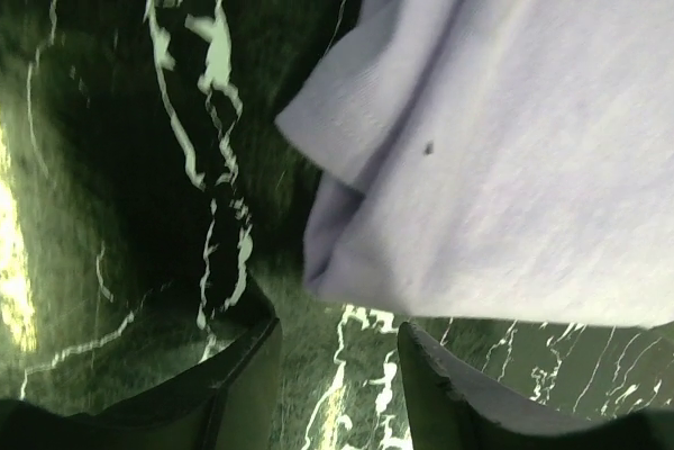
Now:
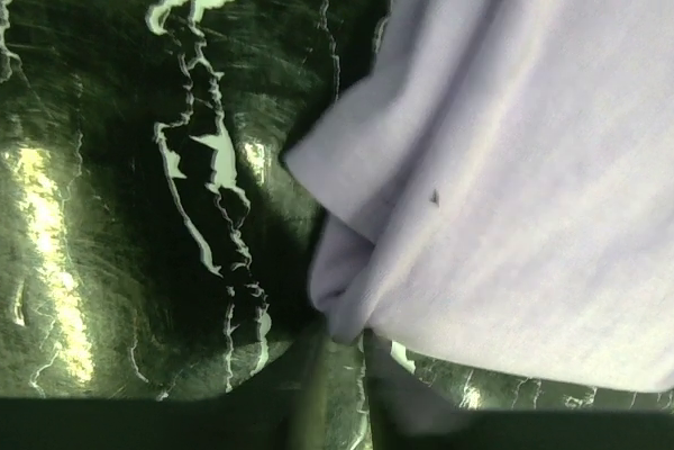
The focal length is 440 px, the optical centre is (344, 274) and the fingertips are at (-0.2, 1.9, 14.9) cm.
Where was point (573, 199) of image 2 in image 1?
[576, 140]
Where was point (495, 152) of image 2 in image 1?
[492, 98]
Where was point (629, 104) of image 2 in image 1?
[630, 35]
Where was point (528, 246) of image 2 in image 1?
[533, 191]
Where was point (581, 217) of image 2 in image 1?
[585, 158]
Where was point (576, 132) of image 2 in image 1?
[576, 70]
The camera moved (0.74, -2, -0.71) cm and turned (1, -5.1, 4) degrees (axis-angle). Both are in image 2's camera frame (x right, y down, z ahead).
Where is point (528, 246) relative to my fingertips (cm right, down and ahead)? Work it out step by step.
Same point in image 1: (533, 191)
Lens distortion: small
With the camera's turn undone = (533, 191) rotated by (-1, 5.1, -4) degrees = (574, 181)
Shift in y = 181 - 246 = -65 px
Pixels from centre = 181 - 274 = -93 px
Depth = (focal length * move down - pixels from centre * move ahead) / shift = (440 * (-2) - (-93) * (-0.71)) / (-65) = (-880 - 66.03) / (-65) = -946.03 / (-65) = 14.6 cm
Right of the camera = (x - centre x) * depth / focal length = (528 - 344) * 14.6 / 440 = 6.1 cm
Down from the camera = (y - centre y) * depth / focal length = (246 - 274) * 14.6 / 440 = -0.9 cm
Offset = (right, down, depth) - fingertips = (6.1, -0.9, 14.6) - (-0.2, 1.9, 14.9) = (6.3, -2.8, -0.3) cm
Would closing now pinch that exact spot? no
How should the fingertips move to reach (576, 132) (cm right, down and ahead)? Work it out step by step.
Same point in image 1: (576, 70)
Lens distortion: small
With the camera's turn undone = (576, 70) rotated by (-1, 5.1, -4) degrees = (611, 51)
Shift in y = 51 - 132 = -81 px
Pixels from centre = 51 - 274 = -223 px
Depth = (focal length * move down - pixels from centre * move ahead) / shift = (440 * (-2) - (-223) * (-0.71)) / (-81) = (-880 - 158.33) / (-81) = -1038.33 / (-81) = 12.8 cm
Right of the camera ~ 6.9 cm
Down from the camera ~ -4.2 cm
Offset = (right, down, depth) - fingertips = (6.9, -4.2, 12.8) - (-0.2, 1.9, 14.9) = (7.1, -6.1, -2.1) cm
Would closing now pinch that exact spot? no
